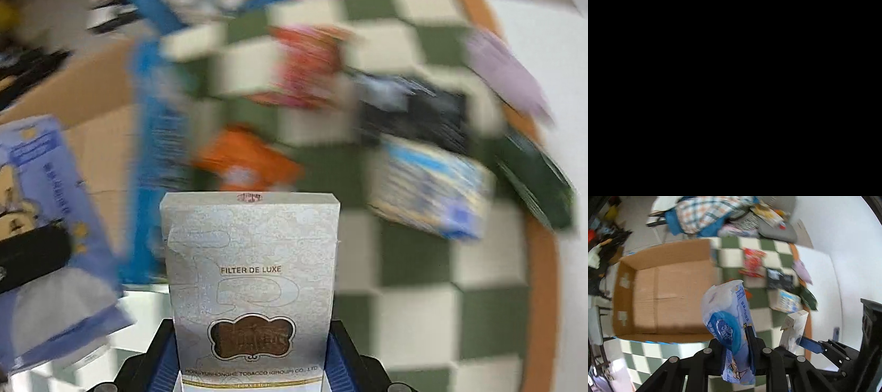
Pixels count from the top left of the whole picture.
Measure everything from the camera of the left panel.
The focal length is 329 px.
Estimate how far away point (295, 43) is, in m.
0.251
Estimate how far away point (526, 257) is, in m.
0.176
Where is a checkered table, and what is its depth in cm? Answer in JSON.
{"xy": [414, 308], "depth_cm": 20.6}
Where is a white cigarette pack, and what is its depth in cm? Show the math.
Pixel: (251, 286)
Edges: (173, 318), (330, 318)
Size in the image = 330 - 173 = 157 px
Real size ≈ 5.2 cm
Distance = focal length × real size / size in the image = 329 × 5.2 / 157 = 10.9 cm
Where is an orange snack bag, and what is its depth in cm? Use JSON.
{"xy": [248, 159], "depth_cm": 25.6}
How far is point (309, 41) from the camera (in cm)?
24.8
